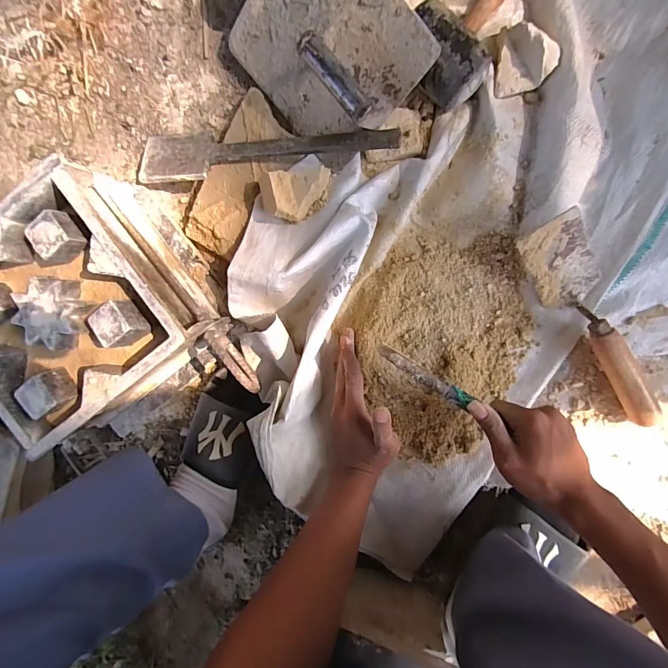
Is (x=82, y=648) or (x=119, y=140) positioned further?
(x=119, y=140)

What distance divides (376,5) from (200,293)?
36.9 centimetres

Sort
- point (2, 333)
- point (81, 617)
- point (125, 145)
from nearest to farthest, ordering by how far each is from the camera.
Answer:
point (81, 617) < point (2, 333) < point (125, 145)

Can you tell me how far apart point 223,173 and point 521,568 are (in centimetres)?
53.3

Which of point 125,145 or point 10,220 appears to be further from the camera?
point 125,145

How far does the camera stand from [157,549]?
38.7 centimetres

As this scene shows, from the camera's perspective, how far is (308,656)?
30.9 cm

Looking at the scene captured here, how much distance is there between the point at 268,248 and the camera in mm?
457

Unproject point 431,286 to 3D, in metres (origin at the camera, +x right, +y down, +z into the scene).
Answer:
(0.123, -0.060, 0.486)

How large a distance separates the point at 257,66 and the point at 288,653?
1.950 feet

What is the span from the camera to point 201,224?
1.612ft

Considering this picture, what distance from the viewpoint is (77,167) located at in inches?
15.96

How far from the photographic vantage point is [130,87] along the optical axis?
504mm

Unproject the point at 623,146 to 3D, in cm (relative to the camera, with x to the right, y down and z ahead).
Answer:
(32.3, -20.9, 42.6)

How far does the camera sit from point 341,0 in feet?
1.305

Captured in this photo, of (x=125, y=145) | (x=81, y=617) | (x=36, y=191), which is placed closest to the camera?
(x=81, y=617)

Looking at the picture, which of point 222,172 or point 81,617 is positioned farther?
point 222,172

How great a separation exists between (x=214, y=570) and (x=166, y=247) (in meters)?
0.462

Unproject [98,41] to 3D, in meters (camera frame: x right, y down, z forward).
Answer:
(-0.306, -0.380, 0.497)

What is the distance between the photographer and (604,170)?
43.2cm

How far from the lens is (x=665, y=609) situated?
0.307 m

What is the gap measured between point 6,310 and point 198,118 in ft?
1.066

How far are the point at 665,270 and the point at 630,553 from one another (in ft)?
1.031
